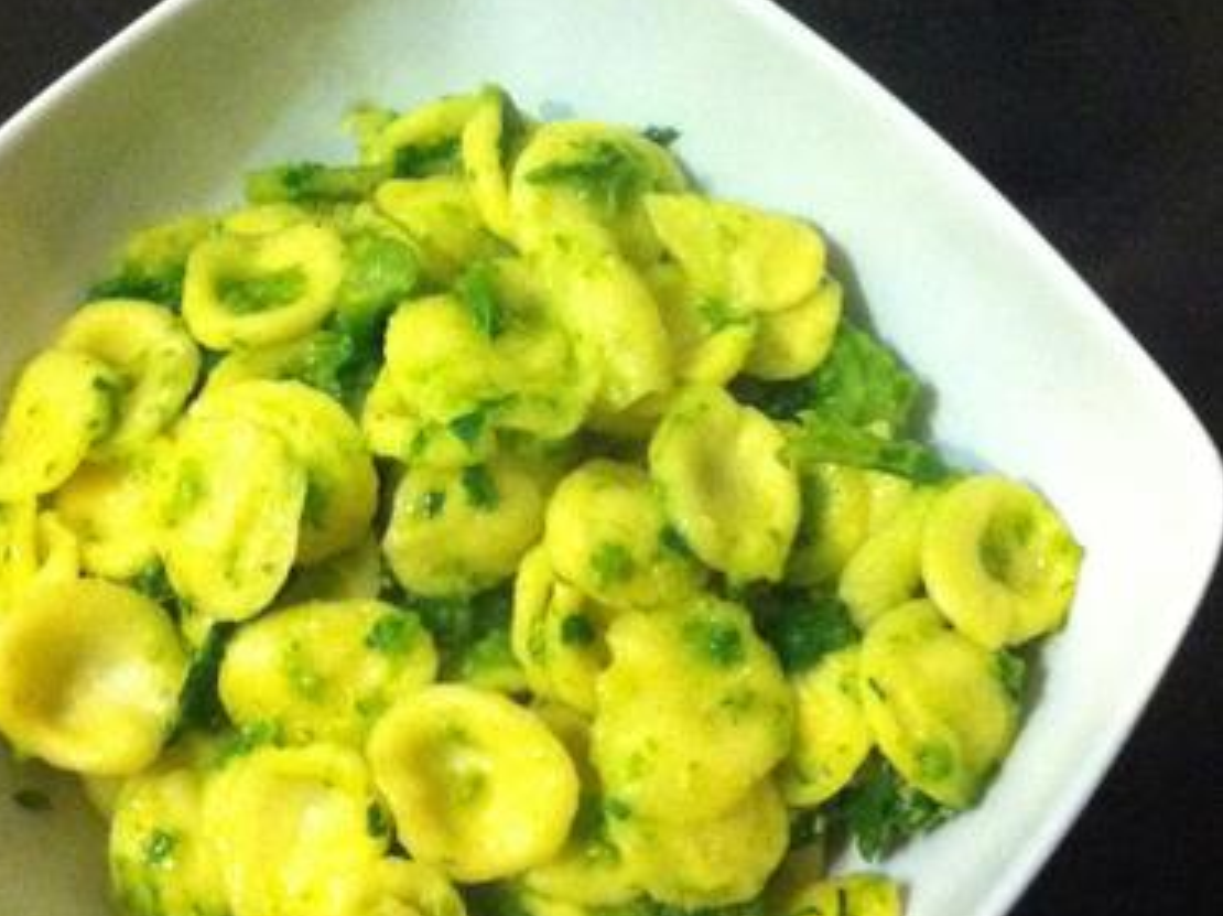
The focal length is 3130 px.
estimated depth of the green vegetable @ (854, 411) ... 40.2 centimetres
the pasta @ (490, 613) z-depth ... 39.4 centimetres
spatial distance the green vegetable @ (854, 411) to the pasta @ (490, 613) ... 5.4 centimetres
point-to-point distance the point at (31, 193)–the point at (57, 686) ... 6.8 centimetres
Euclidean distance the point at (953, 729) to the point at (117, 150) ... 13.7 centimetres
